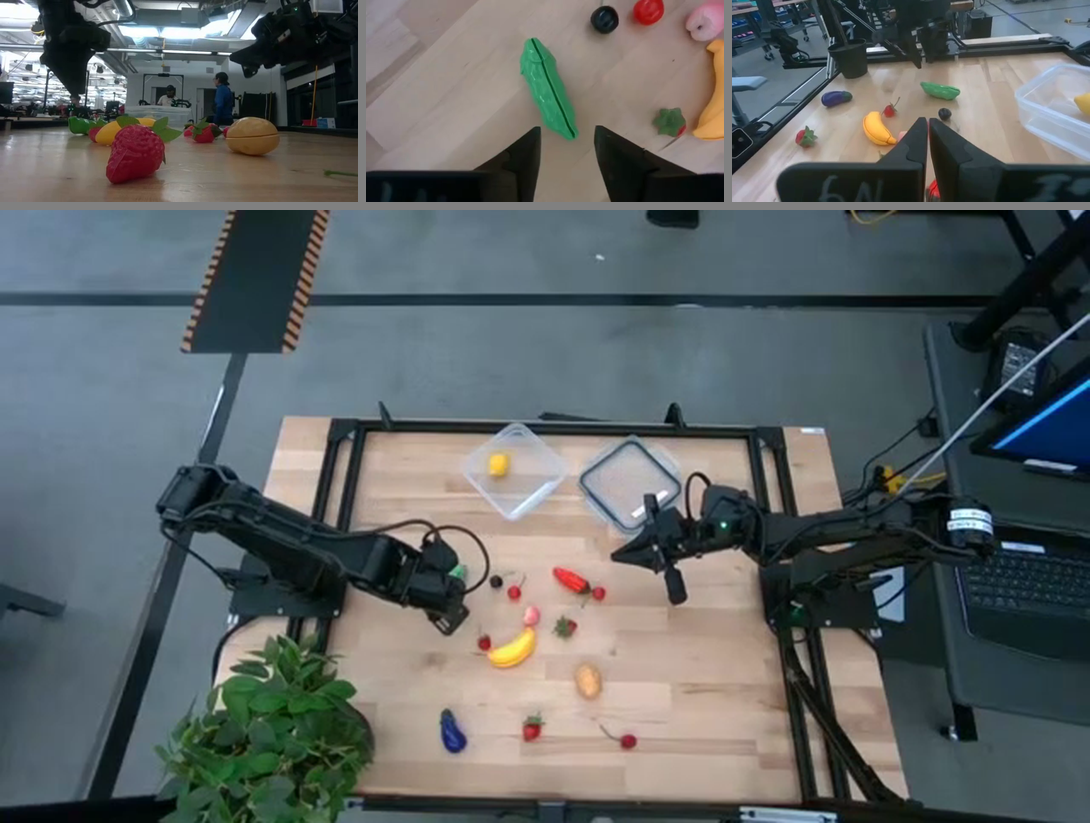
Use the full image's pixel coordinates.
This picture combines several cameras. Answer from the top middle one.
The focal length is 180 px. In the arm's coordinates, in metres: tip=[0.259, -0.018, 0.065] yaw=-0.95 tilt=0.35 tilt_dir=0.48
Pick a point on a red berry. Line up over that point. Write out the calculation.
Red berry: at (648, 10)
Going straight down, the gripper lands at: (556, 125)
Offset right in the picture ≈ 0.084 m
Offset up in the picture ≈ 0.101 m
Picture right, in the arm's axes = (cos(yaw), sin(yaw)) = (cos(-0.95), sin(-0.95)) = (0.582, -0.813)
Picture up, in the arm's axes = (-sin(yaw), cos(yaw)) = (0.813, 0.582)
Move = offset right · picture right + offset up · picture up = 0.084 · (0.582, -0.813) + 0.101 · (0.813, 0.582) = (0.131, -0.010) m
Target = tip + move = (0.259, -0.018) + (0.131, -0.010) = (0.390, -0.028) m
Length of the move = √(0.131² + (-0.010)²) = 0.131 m
Lined up before moving (within 0.02 m)? 0.131 ≥ 0.02, so no
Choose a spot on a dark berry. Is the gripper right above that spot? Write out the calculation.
Dark berry: at (604, 18)
Going straight down, the gripper lands at: (556, 125)
Offset right in the picture ≈ 0.045 m
Offset up in the picture ≈ 0.093 m
Picture right, in the arm's axes = (cos(yaw), sin(yaw)) = (cos(-0.95), sin(-0.95)) = (0.582, -0.813)
Picture up, in the arm's axes = (-sin(yaw), cos(yaw)) = (0.813, 0.582)
Move = offset right · picture right + offset up · picture up = 0.045 · (0.582, -0.813) + 0.093 · (0.813, 0.582) = (0.102, 0.018) m
Target = tip + move = (0.259, -0.018) + (0.102, 0.018) = (0.361, 0.000) m
Length of the move = √(0.102² + 0.018²) = 0.104 m
Lined up (within 0.02 m)? 0.104 ≥ 0.02, so no
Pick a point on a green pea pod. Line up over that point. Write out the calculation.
Green pea pod: at (548, 89)
Going straight down, the gripper lands at: (556, 125)
Offset right in the picture ≈ -0.006 m
Offset up in the picture ≈ 0.030 m
Picture right, in the arm's axes = (cos(yaw), sin(yaw)) = (cos(-0.95), sin(-0.95)) = (0.582, -0.813)
Picture up, in the arm's axes = (-sin(yaw), cos(yaw)) = (0.813, 0.582)
Move = offset right · picture right + offset up · picture up = -0.006 · (0.582, -0.813) + 0.030 · (0.813, 0.582) = (0.021, 0.022) m
Target = tip + move = (0.259, -0.018) + (0.021, 0.022) = (0.280, 0.004) m
Length of the move = √(0.021² + 0.022²) = 0.030 m
Lined up before moving (within 0.02 m)? 0.030 ≥ 0.02, so no
